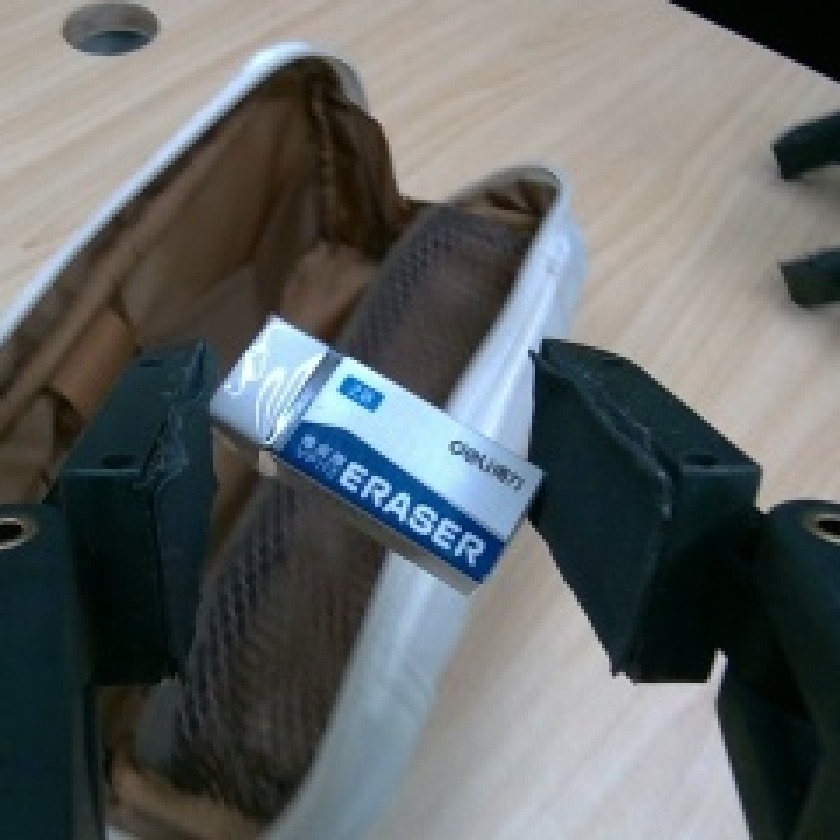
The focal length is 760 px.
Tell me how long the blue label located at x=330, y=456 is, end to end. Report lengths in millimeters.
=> 27 millimetres
